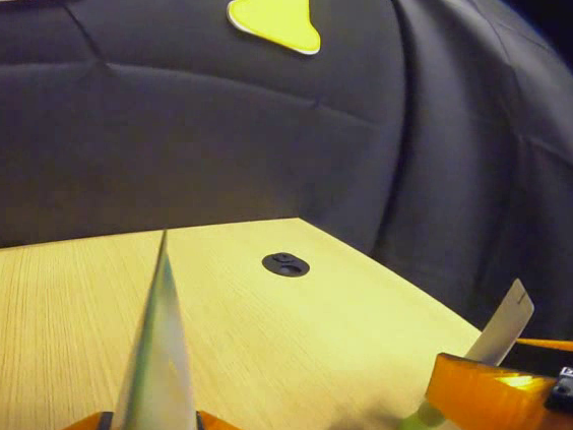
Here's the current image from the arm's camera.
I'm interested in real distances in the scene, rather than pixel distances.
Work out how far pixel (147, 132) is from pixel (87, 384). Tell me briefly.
I'd say 27.3 centimetres.
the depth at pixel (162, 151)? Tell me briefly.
It's 32.6 centimetres away.
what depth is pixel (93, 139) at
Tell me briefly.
Estimated at 27.0 centimetres.
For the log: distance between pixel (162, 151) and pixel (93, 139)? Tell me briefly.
Roughly 7.6 centimetres in a straight line.
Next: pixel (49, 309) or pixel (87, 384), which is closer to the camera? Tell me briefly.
Pixel (87, 384).
